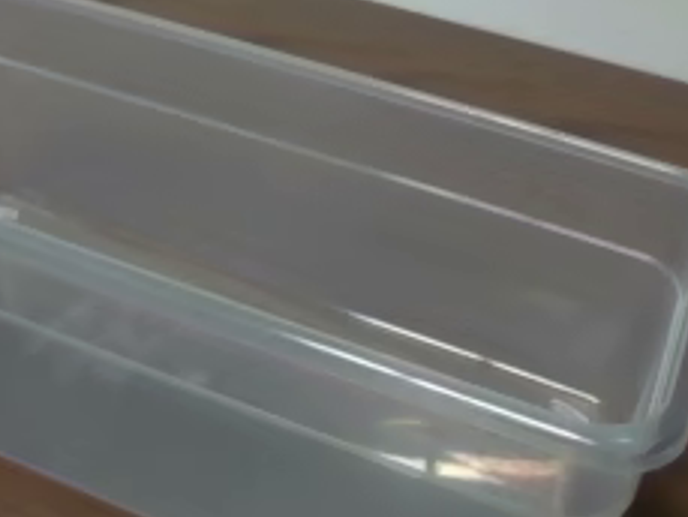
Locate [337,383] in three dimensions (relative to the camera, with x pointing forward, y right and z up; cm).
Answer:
(24.2, -0.1, -3.0)

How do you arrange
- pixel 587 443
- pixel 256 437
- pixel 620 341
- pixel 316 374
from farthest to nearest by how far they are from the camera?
1. pixel 620 341
2. pixel 256 437
3. pixel 316 374
4. pixel 587 443

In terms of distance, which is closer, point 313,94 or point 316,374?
point 316,374

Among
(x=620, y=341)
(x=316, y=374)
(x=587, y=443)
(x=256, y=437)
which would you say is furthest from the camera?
(x=620, y=341)

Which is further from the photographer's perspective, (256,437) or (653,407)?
(256,437)

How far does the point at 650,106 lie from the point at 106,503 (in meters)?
0.387

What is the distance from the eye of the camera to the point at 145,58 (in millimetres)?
369

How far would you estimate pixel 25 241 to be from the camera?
257mm

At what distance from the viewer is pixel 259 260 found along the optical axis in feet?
1.284

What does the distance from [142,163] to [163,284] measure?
15.8cm

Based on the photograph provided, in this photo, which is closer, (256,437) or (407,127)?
(256,437)

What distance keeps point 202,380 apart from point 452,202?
0.125 metres

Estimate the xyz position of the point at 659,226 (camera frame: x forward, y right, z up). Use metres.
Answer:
(0.304, 0.101, 0.010)

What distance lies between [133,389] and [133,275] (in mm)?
49

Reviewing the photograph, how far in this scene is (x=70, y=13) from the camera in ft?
1.208

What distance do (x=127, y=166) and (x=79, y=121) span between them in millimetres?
25

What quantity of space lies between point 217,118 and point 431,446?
0.175 metres

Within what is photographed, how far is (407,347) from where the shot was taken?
0.374 meters

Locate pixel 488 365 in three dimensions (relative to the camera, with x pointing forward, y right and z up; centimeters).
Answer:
(36.8, 5.5, -4.0)

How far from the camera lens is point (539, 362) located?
361 millimetres

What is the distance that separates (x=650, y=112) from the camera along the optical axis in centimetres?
54.8

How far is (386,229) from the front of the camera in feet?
1.197

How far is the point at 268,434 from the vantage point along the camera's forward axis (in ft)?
0.875
